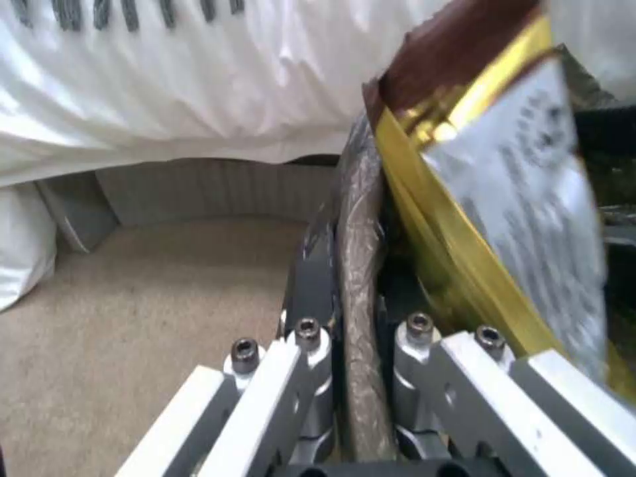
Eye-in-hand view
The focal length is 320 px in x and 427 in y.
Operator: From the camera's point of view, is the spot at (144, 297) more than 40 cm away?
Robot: Yep.
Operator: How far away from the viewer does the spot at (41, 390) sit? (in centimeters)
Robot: 55.5
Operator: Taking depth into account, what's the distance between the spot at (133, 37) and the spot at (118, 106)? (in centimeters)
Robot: 9.2
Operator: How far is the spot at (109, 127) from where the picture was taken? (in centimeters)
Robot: 50.0
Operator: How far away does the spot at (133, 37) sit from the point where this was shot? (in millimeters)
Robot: 429
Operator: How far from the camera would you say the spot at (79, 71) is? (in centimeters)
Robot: 46.4
